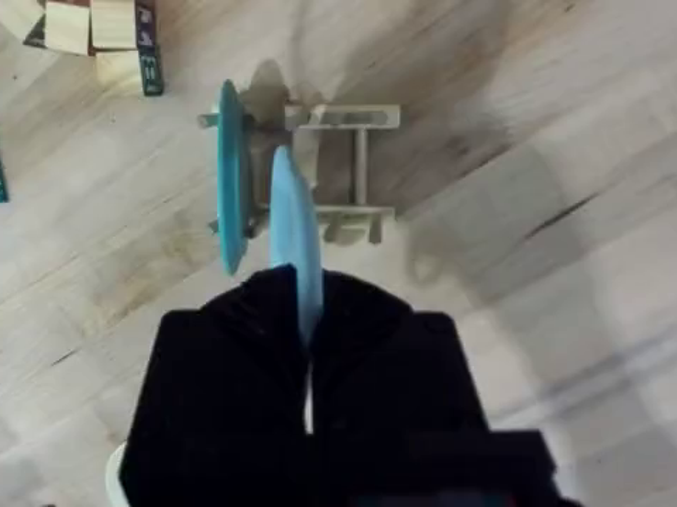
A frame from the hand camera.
Prompt: depth from camera for the surface at (x=98, y=161)
A: 7.2 in
B: 14.7 in
C: 1.7 in
D: 3.5 in
Response: B

Prompt: camera to the surface at (x=440, y=55) distance pls
A: 8.1 in
B: 13.3 in
Response: B

Prompt: How far does the camera sit from the surface at (x=326, y=79)?
A: 29.5 in
B: 63.7 in
C: 13.7 in
D: 137.5 in
Response: C

Prompt: Check whether the distance from the camera to the wooden dish rack at pixel (x=343, y=169) is below 9 in.
A: No
B: Yes
Response: A

Prompt: From this vantage point, how far off is the surface at (x=624, y=362)?
A: 32.6 in
B: 15.3 in
Response: B

